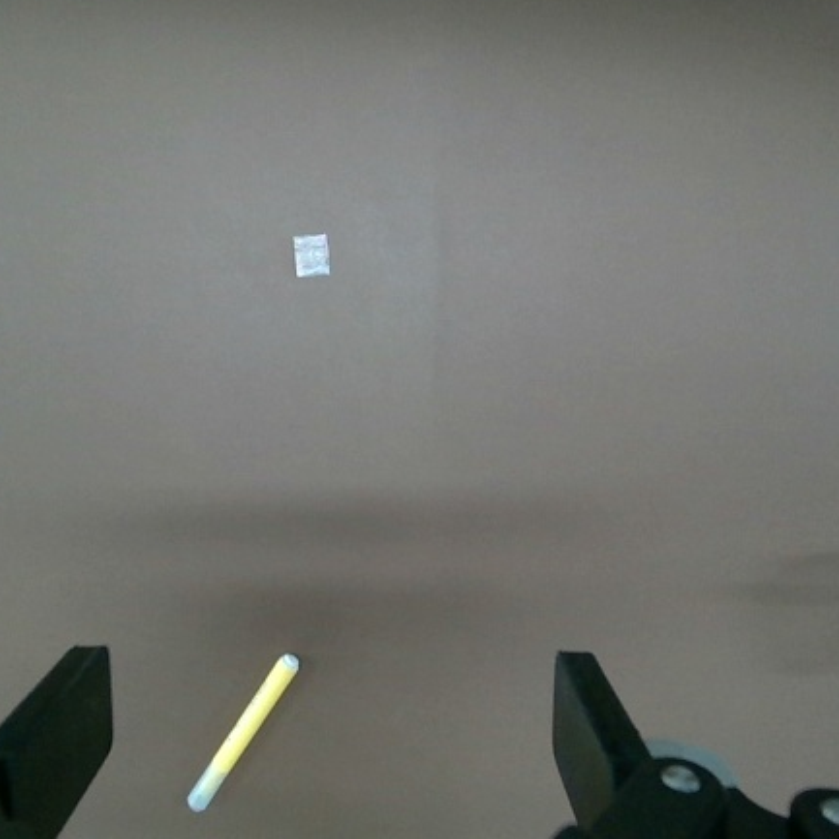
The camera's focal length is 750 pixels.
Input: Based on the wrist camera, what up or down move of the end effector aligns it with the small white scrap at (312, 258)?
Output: Target offset 11.8cm up.
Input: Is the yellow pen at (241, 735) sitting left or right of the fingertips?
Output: Pretty sure it's left.
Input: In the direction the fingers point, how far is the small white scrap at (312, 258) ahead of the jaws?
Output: 39.4cm from the fingertips.
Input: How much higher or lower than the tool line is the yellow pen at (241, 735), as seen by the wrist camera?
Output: Should be 23.0cm down.
